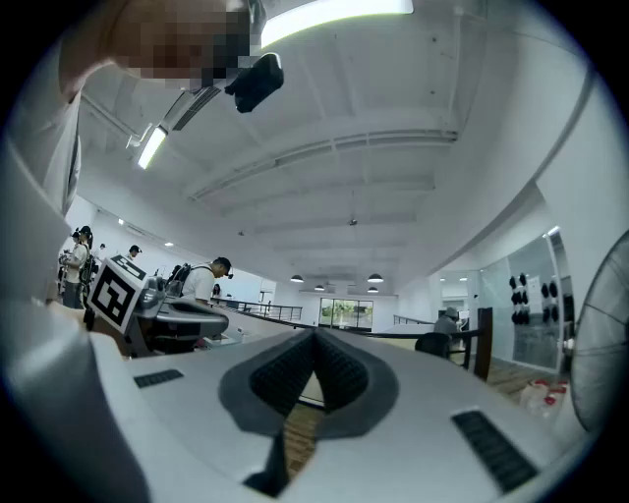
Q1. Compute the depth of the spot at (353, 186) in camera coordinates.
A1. Close to 9.4 feet.

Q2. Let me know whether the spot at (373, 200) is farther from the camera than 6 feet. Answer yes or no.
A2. Yes.

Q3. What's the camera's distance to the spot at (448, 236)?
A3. The spot at (448, 236) sits about 6.7 feet away.

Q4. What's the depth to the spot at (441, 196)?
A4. The camera is 6.9 feet from the spot at (441, 196).

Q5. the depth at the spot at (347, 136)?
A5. About 5.5 feet from the camera.

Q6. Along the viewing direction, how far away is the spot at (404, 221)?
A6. Looks like 12.0 feet.

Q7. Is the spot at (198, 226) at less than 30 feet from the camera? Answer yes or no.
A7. Yes.

